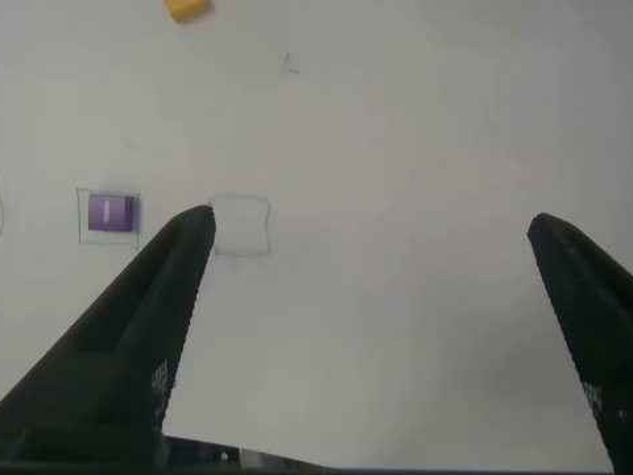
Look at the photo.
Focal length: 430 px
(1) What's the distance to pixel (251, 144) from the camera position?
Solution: About 36.0 centimeters.
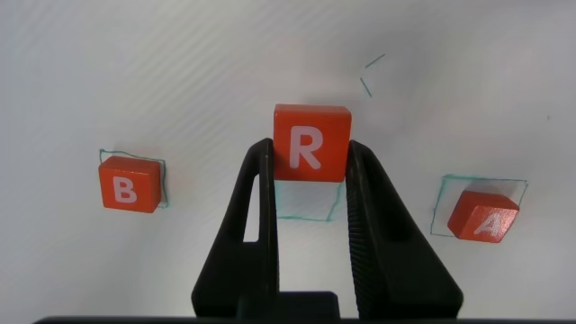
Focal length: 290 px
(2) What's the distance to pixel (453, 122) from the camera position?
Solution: About 16.8 centimeters.
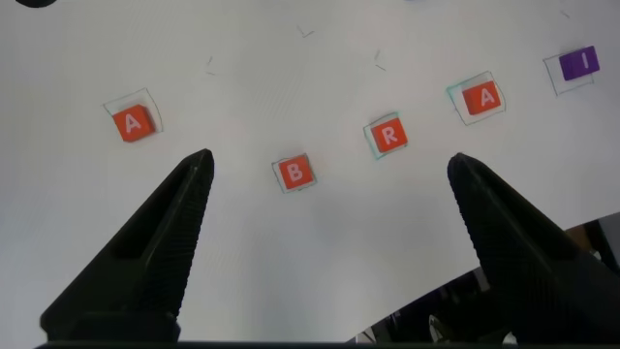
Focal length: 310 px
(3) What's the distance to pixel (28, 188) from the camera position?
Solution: About 32.8 centimeters.
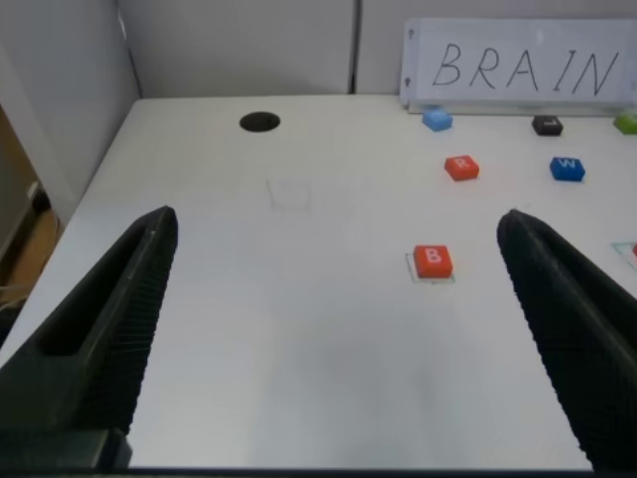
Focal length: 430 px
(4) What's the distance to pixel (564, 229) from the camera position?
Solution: About 46.7 centimeters.
